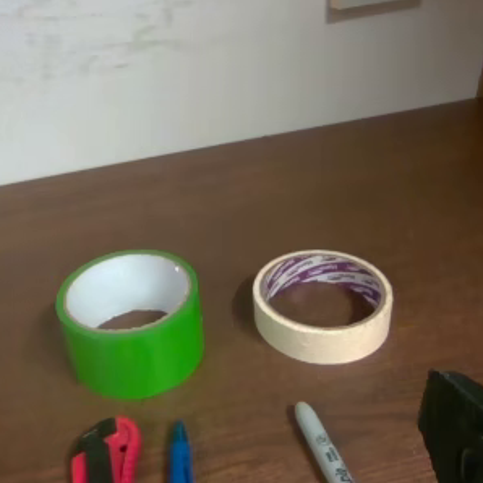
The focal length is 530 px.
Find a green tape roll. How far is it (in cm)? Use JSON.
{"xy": [132, 363], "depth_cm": 30.6}
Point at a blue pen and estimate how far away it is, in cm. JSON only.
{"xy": [182, 472], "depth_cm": 26.3}
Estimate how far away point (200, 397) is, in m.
0.315
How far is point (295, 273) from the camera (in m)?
0.393
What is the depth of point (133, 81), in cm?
59.7
